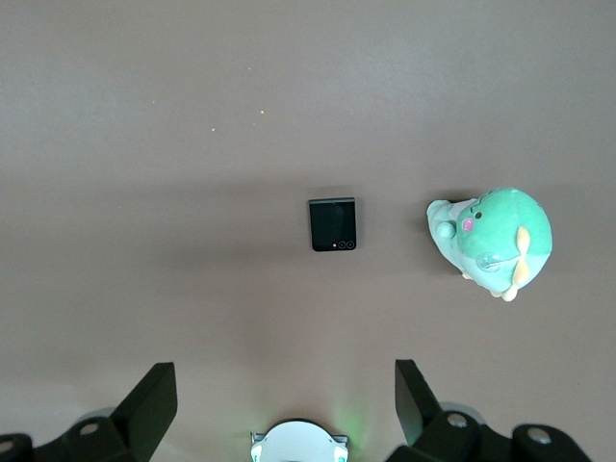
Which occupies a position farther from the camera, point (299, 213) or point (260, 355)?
point (260, 355)

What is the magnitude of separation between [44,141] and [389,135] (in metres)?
0.541

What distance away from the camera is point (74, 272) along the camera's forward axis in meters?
0.651

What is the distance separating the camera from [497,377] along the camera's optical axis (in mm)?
654

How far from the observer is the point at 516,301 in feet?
2.004

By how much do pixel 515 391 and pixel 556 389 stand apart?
7.0cm

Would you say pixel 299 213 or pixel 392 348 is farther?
pixel 392 348

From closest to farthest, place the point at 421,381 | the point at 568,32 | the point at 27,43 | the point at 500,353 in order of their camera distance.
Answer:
1. the point at 421,381
2. the point at 568,32
3. the point at 27,43
4. the point at 500,353

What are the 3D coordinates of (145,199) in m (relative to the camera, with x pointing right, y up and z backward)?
(-0.268, 0.053, -0.604)

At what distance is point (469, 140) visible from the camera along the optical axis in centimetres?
54.4

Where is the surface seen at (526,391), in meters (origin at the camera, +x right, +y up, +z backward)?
(0.386, -0.283, -0.657)

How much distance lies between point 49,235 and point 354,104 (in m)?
0.554

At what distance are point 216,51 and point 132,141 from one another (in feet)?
0.627

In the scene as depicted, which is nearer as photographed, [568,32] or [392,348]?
[568,32]

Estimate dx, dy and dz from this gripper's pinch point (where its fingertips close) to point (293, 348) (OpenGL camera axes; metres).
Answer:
(-0.020, -0.148, -0.501)

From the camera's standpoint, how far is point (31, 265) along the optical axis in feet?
2.138

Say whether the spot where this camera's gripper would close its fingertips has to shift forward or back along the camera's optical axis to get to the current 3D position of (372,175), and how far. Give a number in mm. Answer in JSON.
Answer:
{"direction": "forward", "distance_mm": 406}

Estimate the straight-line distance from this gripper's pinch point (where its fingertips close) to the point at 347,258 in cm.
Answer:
45.2

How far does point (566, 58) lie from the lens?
50.5 centimetres

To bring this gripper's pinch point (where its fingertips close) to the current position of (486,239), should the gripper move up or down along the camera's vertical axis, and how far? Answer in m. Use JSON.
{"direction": "up", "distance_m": 0.052}

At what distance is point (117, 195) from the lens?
1.986 feet

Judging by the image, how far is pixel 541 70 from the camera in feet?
1.679

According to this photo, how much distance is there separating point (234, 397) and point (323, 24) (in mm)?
653

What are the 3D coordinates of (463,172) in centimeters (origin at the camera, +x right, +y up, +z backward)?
(23.0, 9.0, -55.8)

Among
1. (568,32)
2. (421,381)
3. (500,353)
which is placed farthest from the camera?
(500,353)

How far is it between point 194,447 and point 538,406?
660mm

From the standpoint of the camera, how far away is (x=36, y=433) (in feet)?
2.506
